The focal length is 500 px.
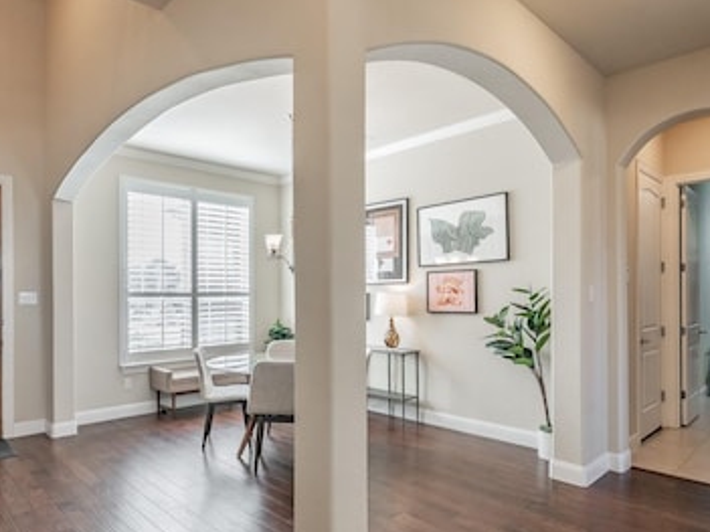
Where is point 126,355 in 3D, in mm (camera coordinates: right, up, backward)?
(-2487, -967, -5057)

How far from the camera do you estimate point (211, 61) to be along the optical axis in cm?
238

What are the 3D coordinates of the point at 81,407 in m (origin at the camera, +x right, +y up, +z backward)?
(-2.79, -1.44, -4.66)

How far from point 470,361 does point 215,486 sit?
102 inches

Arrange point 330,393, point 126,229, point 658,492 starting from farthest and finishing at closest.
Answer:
point 126,229, point 658,492, point 330,393

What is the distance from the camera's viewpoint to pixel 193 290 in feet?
18.9

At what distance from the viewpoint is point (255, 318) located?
251 inches

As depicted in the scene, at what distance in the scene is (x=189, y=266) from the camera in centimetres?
574

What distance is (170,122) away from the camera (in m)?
4.55

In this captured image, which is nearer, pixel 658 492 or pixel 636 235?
pixel 658 492

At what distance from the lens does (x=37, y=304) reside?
4.36 metres

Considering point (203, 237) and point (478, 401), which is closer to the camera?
point (478, 401)

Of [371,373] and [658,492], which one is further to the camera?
[371,373]

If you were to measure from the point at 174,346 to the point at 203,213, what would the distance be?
163 cm

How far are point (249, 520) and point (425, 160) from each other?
12.5 ft

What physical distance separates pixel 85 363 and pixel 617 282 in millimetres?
4809

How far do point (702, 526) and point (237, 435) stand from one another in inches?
132

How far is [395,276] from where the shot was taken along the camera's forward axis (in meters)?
5.44

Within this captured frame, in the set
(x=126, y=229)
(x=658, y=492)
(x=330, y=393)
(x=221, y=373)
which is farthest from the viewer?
(x=126, y=229)

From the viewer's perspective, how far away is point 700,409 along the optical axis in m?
5.99

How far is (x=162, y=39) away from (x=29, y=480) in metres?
3.05

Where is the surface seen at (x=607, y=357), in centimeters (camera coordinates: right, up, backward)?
(181, -69, -395)

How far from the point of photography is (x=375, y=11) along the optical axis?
6.73 ft
